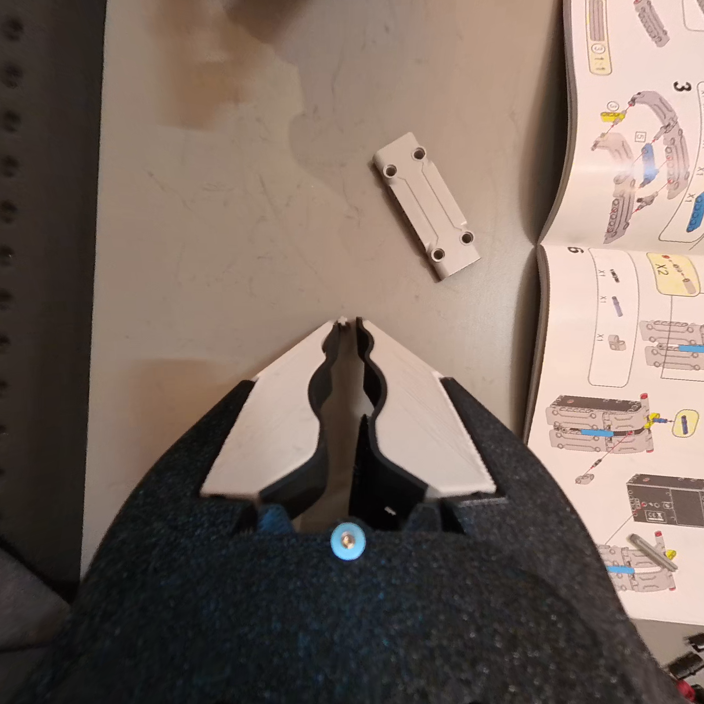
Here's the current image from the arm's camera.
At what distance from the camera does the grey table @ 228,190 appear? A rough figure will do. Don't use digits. sixteen centimetres
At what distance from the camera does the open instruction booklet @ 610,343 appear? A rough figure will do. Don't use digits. fourteen centimetres
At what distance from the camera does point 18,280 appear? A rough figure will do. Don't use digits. fourteen centimetres
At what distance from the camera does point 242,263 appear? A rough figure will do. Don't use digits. sixteen centimetres
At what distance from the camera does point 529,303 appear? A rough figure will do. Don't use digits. fifteen centimetres
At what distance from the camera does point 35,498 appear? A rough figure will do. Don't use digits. fifteen centimetres
